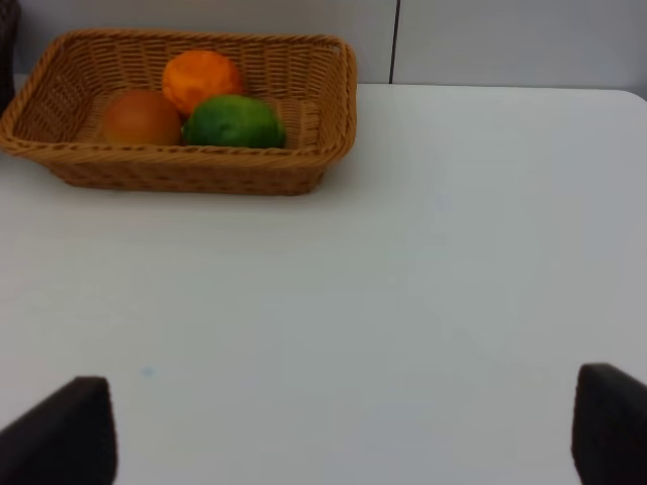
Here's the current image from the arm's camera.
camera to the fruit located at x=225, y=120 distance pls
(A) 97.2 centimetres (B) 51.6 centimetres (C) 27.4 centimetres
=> B
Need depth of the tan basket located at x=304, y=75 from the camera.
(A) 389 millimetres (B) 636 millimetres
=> B
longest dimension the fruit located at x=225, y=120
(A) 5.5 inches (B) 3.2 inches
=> B
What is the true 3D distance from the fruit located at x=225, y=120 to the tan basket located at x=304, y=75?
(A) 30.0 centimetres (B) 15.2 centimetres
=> B
